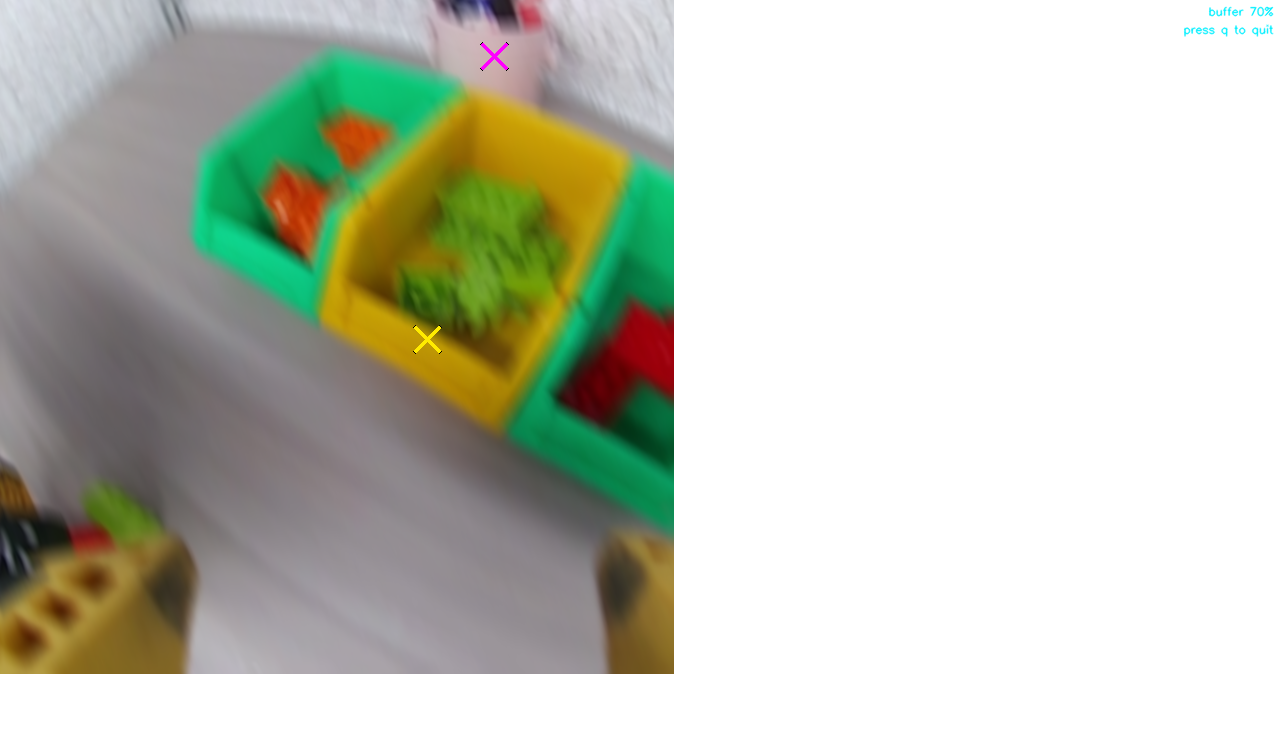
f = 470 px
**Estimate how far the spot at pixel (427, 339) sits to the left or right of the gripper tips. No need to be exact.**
I'd say 1 cm to the right.

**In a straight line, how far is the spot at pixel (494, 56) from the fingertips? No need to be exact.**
Around 32 cm, I'd say.

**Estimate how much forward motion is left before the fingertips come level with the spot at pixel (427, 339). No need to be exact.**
It's 15 cm.

